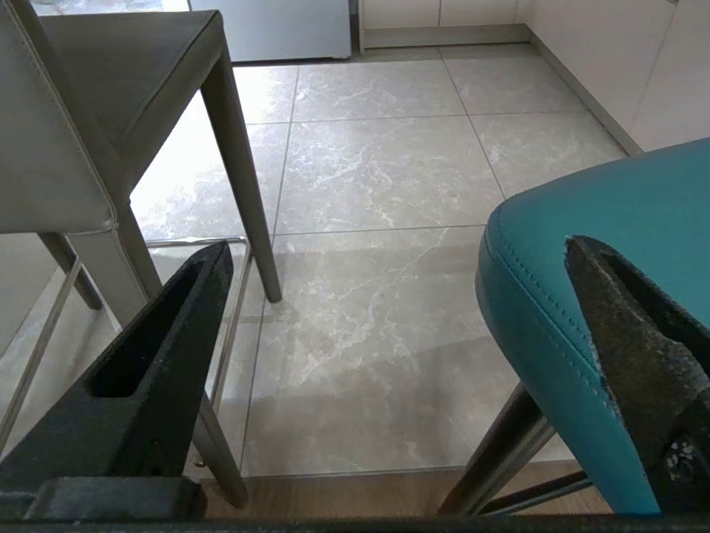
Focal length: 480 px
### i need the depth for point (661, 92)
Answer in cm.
~110.2 centimeters.

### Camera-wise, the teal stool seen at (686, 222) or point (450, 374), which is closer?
The teal stool seen at (686, 222).

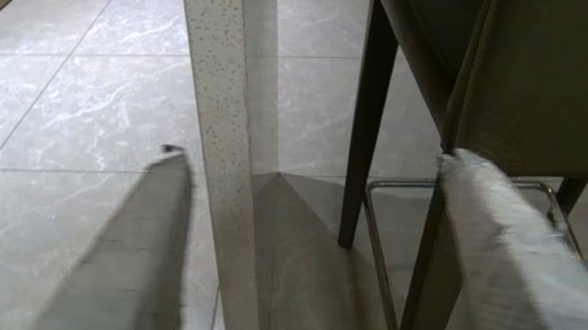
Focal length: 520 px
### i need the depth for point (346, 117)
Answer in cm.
~137.5 centimeters.

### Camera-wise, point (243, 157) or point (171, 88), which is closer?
Point (243, 157).

